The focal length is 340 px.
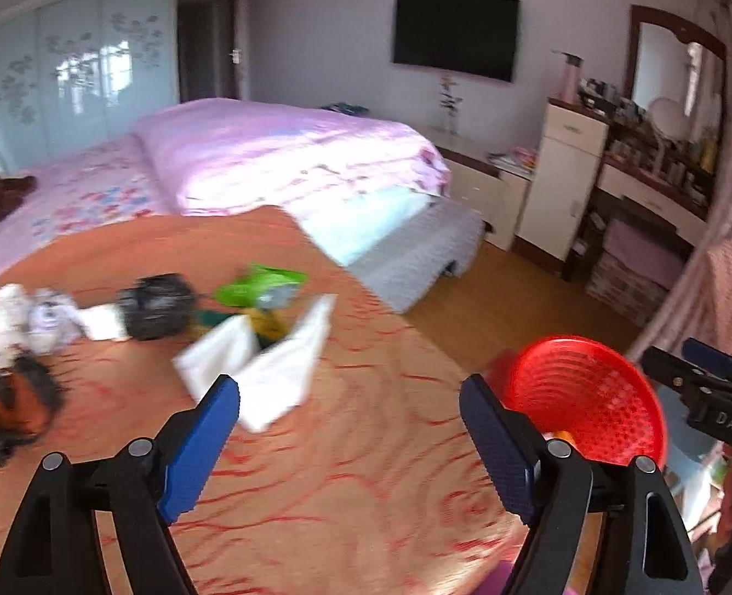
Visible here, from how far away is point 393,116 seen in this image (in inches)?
87.94

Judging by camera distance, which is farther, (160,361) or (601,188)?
(601,188)

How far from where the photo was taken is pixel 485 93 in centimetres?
163.7

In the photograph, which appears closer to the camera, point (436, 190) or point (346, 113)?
point (436, 190)

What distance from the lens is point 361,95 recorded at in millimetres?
2330

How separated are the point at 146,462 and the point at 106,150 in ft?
6.775

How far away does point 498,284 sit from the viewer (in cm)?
136.3

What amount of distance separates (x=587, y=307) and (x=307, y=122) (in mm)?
1363

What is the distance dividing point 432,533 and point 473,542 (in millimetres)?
24

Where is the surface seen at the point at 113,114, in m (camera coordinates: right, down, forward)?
(-2.456, -1.813, 2.260)

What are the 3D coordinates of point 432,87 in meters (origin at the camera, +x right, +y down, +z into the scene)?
(0.449, -1.367, 1.876)

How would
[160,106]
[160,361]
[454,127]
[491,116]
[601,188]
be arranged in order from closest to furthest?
[160,361] → [601,188] → [491,116] → [454,127] → [160,106]

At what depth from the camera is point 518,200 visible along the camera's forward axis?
4.709 ft

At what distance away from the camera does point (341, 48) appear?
2224mm

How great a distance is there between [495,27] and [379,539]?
2.134 meters

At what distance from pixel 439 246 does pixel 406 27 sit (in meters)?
1.717

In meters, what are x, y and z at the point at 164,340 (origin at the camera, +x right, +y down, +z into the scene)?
(-0.156, 0.034, 0.228)

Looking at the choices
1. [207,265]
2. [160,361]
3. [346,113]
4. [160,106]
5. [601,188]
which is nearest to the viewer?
[160,361]

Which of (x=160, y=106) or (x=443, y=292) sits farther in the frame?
(x=160, y=106)

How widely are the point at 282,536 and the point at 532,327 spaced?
4.013ft

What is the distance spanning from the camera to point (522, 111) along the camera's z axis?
153.1cm

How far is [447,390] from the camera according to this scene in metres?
0.222

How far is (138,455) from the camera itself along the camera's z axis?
0.061 m
